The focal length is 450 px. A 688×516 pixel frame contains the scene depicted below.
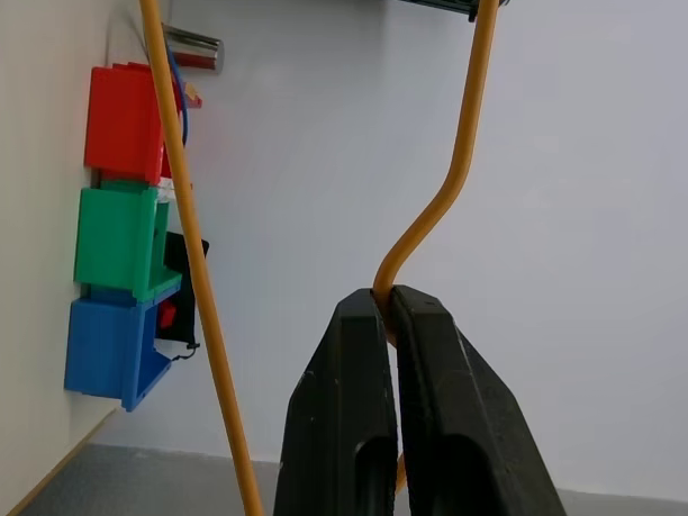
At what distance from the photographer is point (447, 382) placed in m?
0.064

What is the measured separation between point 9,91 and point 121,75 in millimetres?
135

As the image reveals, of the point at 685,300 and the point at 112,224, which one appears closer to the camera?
the point at 112,224

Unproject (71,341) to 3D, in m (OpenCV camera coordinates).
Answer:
(-0.293, 0.090, 0.467)

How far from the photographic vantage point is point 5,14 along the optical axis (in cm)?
30.4

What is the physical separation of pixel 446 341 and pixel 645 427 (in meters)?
0.942

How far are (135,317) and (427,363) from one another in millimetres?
465

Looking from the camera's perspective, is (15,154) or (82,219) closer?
(15,154)

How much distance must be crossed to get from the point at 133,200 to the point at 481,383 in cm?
46.2

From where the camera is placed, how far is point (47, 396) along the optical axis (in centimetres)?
44.1

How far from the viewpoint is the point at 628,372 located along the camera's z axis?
78.1 cm

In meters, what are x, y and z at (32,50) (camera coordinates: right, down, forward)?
(-0.243, -0.162, 0.339)

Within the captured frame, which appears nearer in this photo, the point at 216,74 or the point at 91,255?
the point at 91,255

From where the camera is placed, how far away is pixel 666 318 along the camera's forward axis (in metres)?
0.779

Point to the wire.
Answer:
(451, 184)

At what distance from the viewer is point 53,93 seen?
37.5cm

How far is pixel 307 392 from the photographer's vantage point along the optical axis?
0.065 m

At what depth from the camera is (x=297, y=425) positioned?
6.2cm
